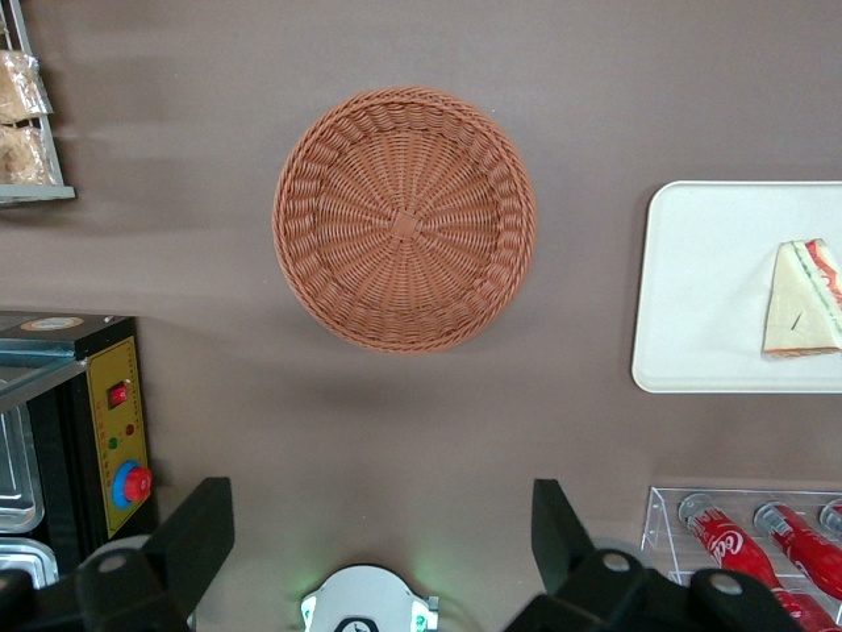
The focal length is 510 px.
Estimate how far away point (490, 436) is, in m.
0.69
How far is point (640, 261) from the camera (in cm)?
62.6
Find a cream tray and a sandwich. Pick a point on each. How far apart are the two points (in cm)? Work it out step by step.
Cream tray: at (696, 291), depth ≈ 63.2 cm
Sandwich: at (803, 303), depth ≈ 60.4 cm
Offset in the image plane ≈ 11.4 cm
Depth offset = 63.2 - 60.4 = 2.8 cm
Straight-line distance = √(offset in the image plane² + depth offset²) = √(11.4² + 2.8²) = 11.7 cm
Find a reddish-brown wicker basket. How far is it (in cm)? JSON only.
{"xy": [405, 217], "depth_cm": 60.5}
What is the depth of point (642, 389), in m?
0.66
